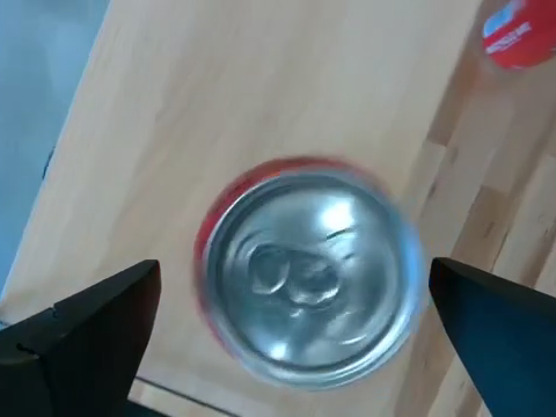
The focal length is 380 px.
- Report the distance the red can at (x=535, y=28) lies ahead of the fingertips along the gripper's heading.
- 22.4 centimetres
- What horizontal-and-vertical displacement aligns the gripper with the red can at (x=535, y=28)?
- 20.0 centimetres to the right, 9.1 centimetres up
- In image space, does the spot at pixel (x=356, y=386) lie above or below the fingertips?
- below
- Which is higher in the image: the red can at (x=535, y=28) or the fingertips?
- the red can at (x=535, y=28)
